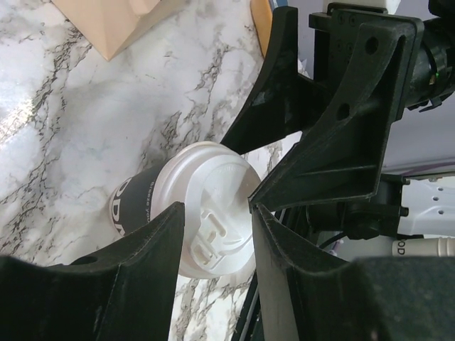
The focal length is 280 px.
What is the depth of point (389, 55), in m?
0.125
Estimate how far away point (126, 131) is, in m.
0.271
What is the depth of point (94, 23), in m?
0.240
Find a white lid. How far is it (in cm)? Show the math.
Pixel: (207, 177)
Edges: (197, 277), (210, 142)
Apparent size = √((210 - 197)² + (277 - 142)²) = 136 px
Physical size ≈ 8.8 cm
Depth = focal length × physical size / apparent size = 280 × 8.8 / 136 = 18.1 cm
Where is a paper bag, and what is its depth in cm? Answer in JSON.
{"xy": [111, 24], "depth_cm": 23.5}
